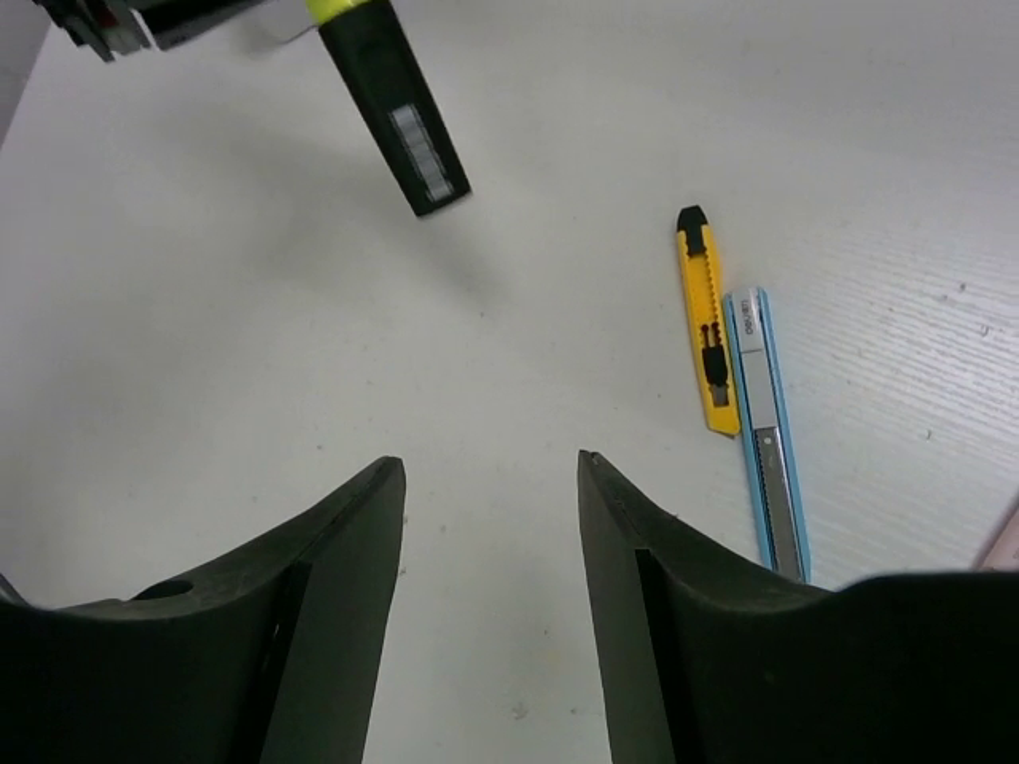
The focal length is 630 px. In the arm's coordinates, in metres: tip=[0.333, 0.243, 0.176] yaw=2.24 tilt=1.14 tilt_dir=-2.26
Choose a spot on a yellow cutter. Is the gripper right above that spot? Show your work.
Yellow cutter: pixel (698, 253)
Spot straight below the gripper: (639, 495)
Error right in the image ~ 0.035 m
Error up in the image ~ 0.105 m
Image right, in the arm's axes = (cos(yaw), sin(yaw)) = (cos(2.24), sin(2.24)) = (-0.620, 0.784)
Image up, in the arm's axes = (-sin(yaw), cos(yaw)) = (-0.784, -0.620)
Move = error right * image right + error up * image up = 0.035 * (-0.620, 0.784) + 0.105 * (-0.784, -0.620) = (-0.104, -0.038) m
New position = tip + move = (0.333, 0.243) + (-0.104, -0.038) = (0.229, 0.205) m
Length of the move = sqrt((-0.104)**2 + (-0.038)**2) = 0.111 m
Lined up (within 0.02 m)? 0.111 >= 0.02, so no
